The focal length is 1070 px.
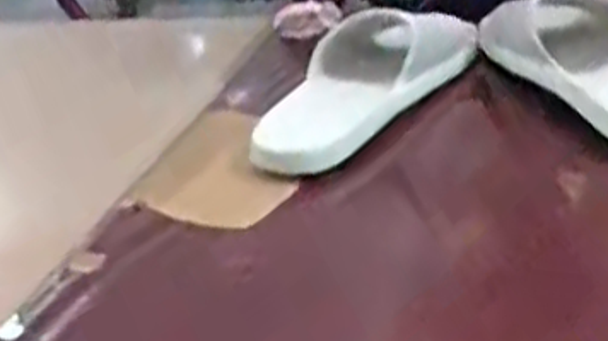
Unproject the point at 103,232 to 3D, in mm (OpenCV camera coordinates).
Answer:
(-162, 50, 853)

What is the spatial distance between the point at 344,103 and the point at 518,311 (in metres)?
0.23

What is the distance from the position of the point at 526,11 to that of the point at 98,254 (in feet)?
1.36

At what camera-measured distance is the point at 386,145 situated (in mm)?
870

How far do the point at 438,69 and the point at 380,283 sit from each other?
0.23 metres

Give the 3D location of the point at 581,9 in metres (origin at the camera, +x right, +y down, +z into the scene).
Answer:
(0.231, -0.134, 0.910)

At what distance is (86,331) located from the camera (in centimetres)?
73.9

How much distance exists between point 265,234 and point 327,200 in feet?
0.18

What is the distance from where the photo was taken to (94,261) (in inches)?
31.92

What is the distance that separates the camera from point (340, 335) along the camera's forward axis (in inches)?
32.35

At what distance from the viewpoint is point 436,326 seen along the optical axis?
2.721 ft

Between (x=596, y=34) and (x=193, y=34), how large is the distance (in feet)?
2.80

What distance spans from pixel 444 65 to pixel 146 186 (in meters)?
0.29

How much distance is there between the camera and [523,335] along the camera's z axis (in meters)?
0.83

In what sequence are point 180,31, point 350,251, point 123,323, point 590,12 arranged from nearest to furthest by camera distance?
point 123,323 < point 350,251 < point 590,12 < point 180,31

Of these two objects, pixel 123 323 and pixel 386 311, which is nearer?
pixel 123 323

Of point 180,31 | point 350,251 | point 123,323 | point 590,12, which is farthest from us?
point 180,31

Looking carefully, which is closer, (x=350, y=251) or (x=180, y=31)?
(x=350, y=251)

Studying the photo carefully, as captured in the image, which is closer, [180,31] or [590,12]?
[590,12]

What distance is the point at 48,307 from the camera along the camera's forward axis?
0.77 m

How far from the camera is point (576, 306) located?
82.0cm

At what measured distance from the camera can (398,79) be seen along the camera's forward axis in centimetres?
91.9

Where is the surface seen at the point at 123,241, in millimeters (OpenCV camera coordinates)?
(-140, 55, 823)
